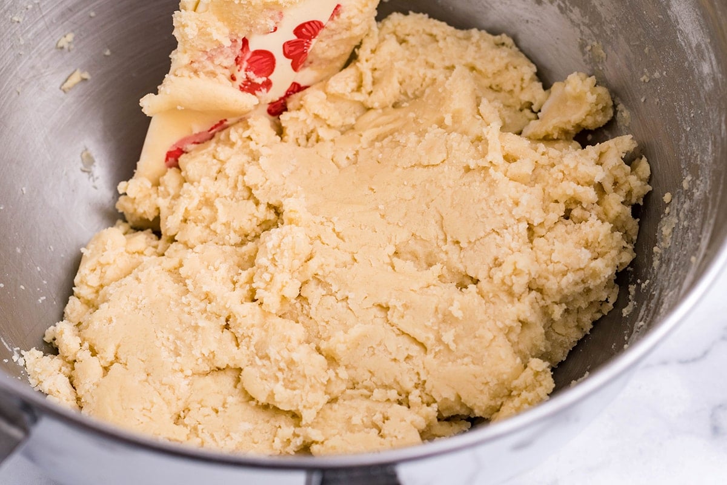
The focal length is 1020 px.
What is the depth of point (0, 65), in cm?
30.4
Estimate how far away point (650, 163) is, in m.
0.29
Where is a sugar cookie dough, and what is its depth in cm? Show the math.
Position in the image: (356, 258)
Edges: (42, 389), (635, 145)
Size in pixels = √((635 − 42)² + (389 − 145)²) = 641 px
Physical size ≈ 18.0 cm
Depth = focal length × physical size / size in pixels = 1020 × 18.0 / 641 = 28.6 cm
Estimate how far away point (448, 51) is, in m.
0.32
